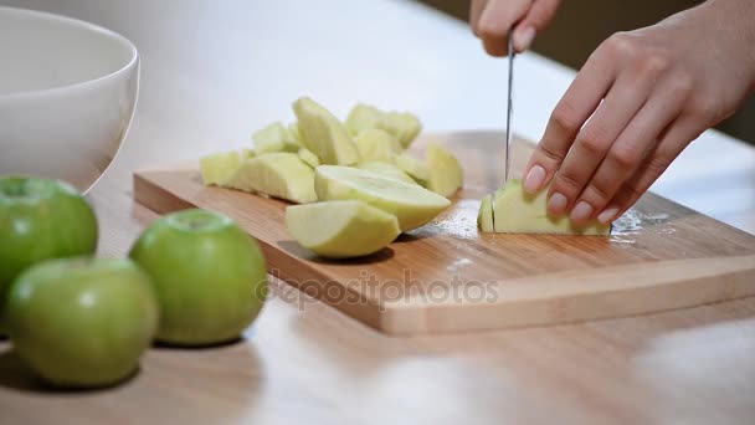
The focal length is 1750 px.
- gripper opening for the green apple at column 203, row 276: 71 mm
- larger camera distance the green apple at column 203, row 276 or the knife: the knife
- object length the apple slice at column 380, row 194: 80 mm
